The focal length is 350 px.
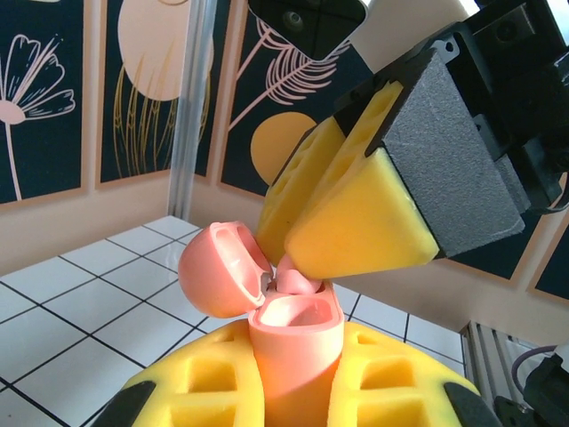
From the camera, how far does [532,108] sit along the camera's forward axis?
10.9cm

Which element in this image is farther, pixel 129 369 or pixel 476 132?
pixel 129 369

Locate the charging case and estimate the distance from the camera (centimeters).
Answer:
(293,343), 6.9 centimeters

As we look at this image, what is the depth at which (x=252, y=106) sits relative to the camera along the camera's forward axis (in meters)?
0.79

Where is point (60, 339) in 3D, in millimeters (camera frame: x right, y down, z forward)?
(-288, 161, 452)

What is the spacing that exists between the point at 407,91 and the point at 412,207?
32 mm

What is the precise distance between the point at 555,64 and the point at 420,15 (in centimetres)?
5.7

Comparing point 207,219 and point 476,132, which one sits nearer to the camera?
point 476,132

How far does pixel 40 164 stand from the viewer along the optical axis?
55.4 centimetres

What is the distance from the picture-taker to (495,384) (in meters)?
0.55

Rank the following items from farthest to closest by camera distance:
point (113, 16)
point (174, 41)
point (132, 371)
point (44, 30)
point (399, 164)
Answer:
1. point (174, 41)
2. point (113, 16)
3. point (44, 30)
4. point (132, 371)
5. point (399, 164)

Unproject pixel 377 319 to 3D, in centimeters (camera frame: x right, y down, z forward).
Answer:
(17.6, 19.4, 65.2)

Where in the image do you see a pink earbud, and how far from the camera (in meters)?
(298, 282), 0.099 meters

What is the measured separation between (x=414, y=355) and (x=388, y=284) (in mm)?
736

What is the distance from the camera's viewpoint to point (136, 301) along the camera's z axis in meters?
0.55

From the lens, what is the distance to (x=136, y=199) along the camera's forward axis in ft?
2.57

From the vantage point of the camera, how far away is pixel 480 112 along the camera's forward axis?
4.53 inches

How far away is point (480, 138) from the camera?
0.10m

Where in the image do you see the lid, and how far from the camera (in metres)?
(218,271), 0.071 metres

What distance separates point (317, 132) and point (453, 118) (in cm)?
6.3
